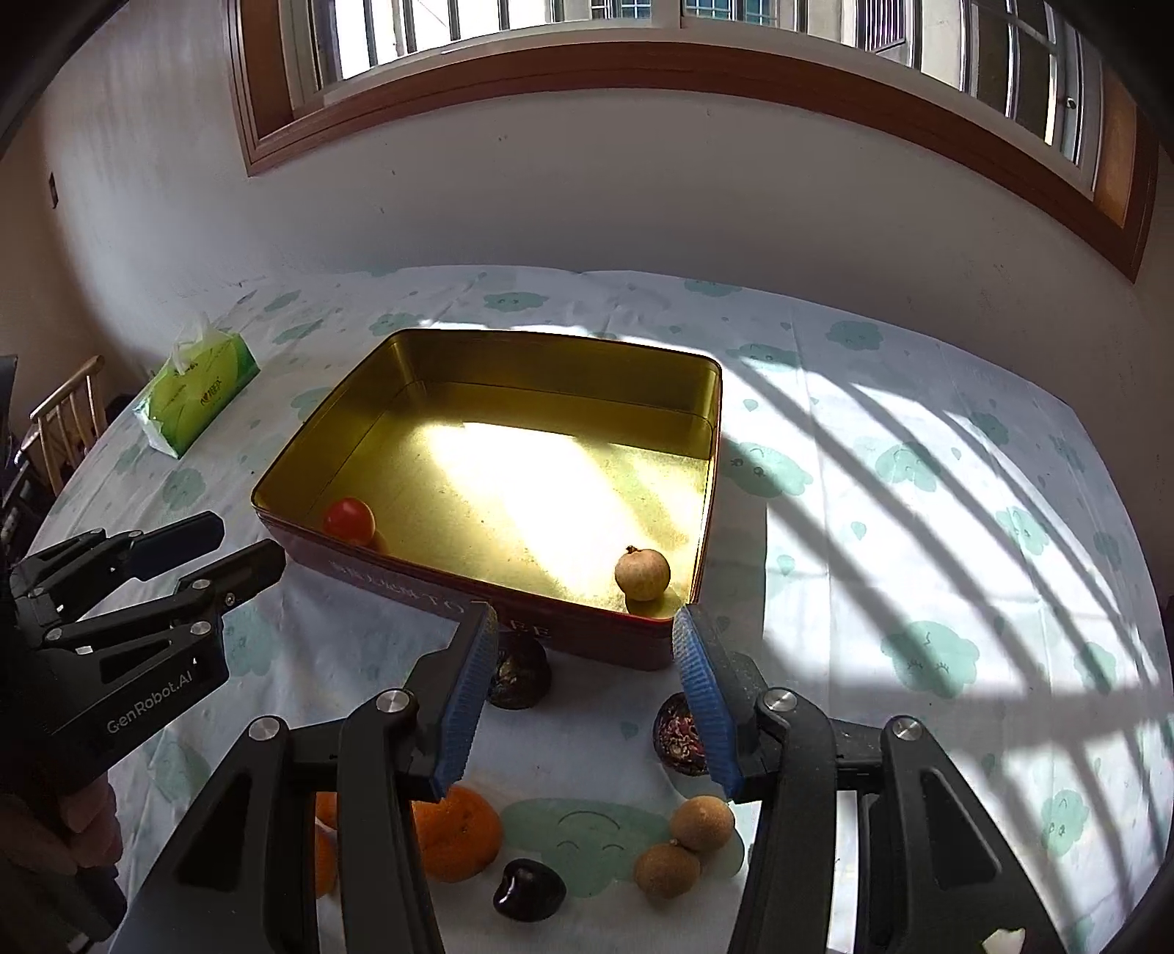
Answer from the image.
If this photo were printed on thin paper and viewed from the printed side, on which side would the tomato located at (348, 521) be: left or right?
left
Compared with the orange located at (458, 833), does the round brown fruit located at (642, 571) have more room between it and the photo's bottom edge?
yes
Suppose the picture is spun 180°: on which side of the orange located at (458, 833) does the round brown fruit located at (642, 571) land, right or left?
left
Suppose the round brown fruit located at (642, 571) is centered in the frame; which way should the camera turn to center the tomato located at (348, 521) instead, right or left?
left
